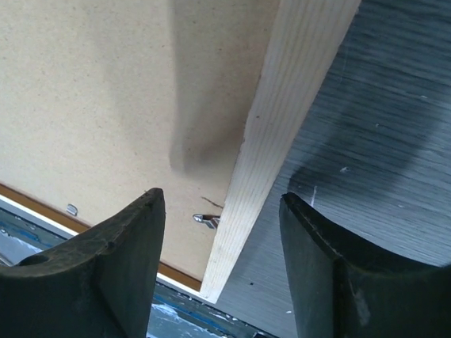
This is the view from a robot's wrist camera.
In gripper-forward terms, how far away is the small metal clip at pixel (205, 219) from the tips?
Approximately 1.0 centimetres.
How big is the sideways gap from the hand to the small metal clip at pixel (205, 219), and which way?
Should be 0.9 centimetres to the left.
